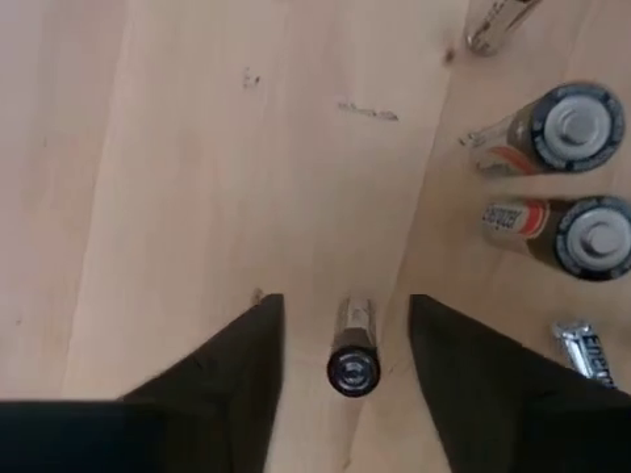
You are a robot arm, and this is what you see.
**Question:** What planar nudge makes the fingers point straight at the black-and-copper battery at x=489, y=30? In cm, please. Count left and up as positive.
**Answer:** -3, +7

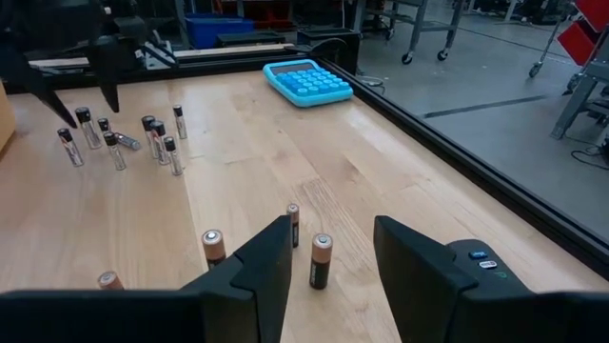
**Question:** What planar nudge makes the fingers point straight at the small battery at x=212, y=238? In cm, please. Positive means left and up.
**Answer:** +7, -6

